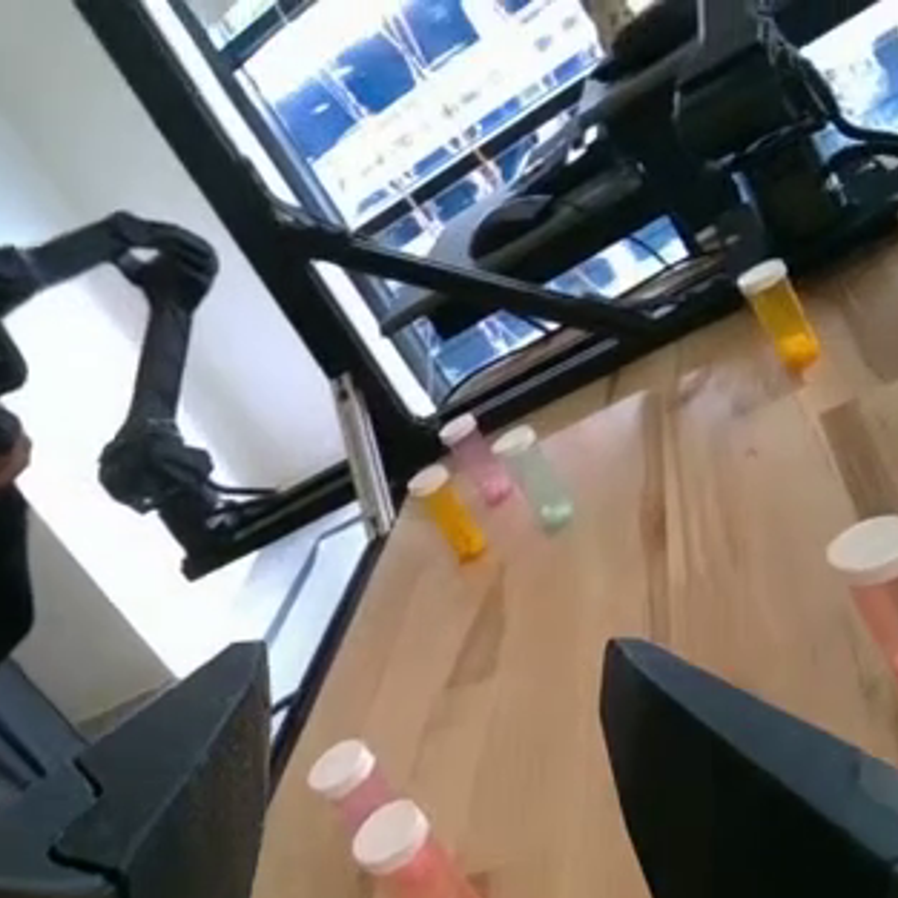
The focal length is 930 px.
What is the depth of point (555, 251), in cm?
108.7
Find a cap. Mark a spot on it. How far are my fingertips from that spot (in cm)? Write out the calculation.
Where the fingertips would meet: pixel (454, 677), depth ≈ 10.9 cm
Cap: pixel (391, 836), depth ≈ 31.1 cm
Forward = object depth − fingertip depth = 31.1 − 10.9 = 20.2 cm
Right of the fingertips ≈ -0.1 cm
Down from the fingertips ≈ 8.8 cm
Distance = √(forward² + right² + down²) = √(20.2² + (-0.1)² + 8.8²) = 22.0 cm
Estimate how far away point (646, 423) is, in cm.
62.4
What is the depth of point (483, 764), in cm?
41.9
